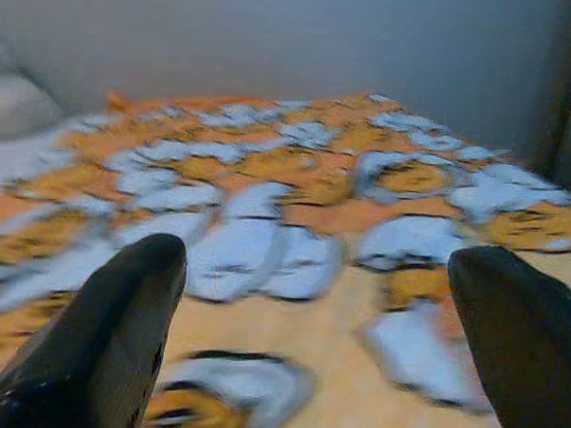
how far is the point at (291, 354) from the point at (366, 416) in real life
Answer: Roughly 0.070 m in a straight line.
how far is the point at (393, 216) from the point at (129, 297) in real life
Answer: Roughly 0.450 m in a straight line.
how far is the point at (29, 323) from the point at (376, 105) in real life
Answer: Roughly 0.889 m in a straight line.
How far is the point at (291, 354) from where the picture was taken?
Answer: Somewhere near 0.315 m.
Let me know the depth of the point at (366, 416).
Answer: It's roughly 0.271 m from the lens.
